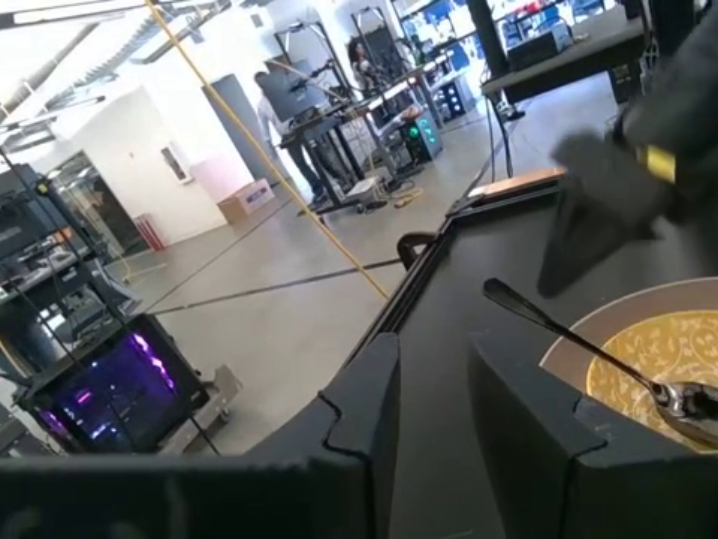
Q: How far is the silver spoon at pixel [614, 364] from me, looking through this camera (cm)?
A: 31 centimeters
Q: For this photo, is the surface at [485, 211] or the surface at [157, 36] closer to the camera?
A: The surface at [485, 211]
Q: Determine the distance from the surface at [172, 436] to the silver spoon at pixel [614, 364]. Use cm.
A: 233 centimeters
Q: Estimate depth: the surface at [599, 361]. Use cm.
A: 31 centimeters
Q: Compute the depth of the surface at [488, 241] in camera coordinates. Use cm.
A: 73 centimeters
Q: From where this photo was taken, how far away is the surface at [172, 436] (cm)?
A: 228 centimeters
Q: How much distance lies between the surface at [485, 211] and the surface at [153, 183], point to point (cm)?
A: 600 centimeters
Q: From this vantage point, how far off is the surface at [23, 108] (cm)?
A: 535 centimeters
